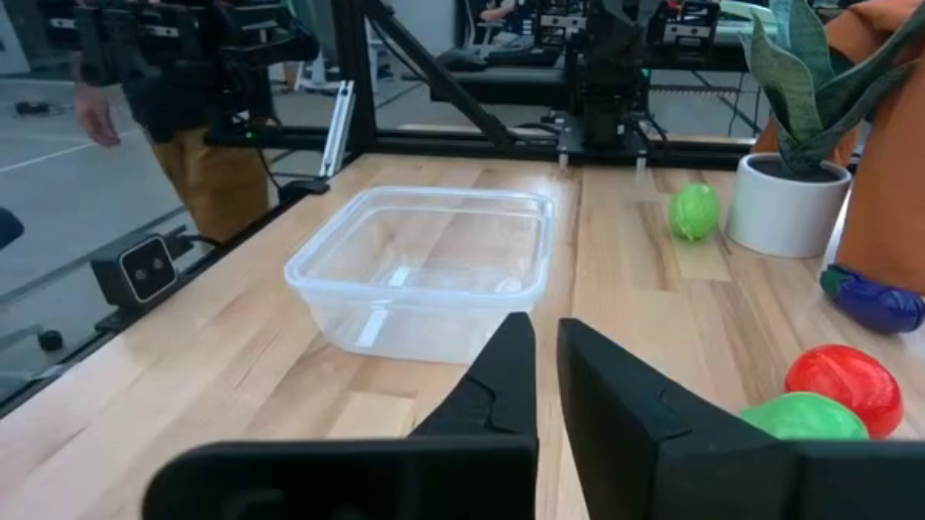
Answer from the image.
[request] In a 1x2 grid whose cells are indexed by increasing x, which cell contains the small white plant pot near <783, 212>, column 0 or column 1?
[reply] column 1
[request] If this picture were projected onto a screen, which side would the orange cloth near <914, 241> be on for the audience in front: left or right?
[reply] right
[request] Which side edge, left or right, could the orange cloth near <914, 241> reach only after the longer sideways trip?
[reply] left
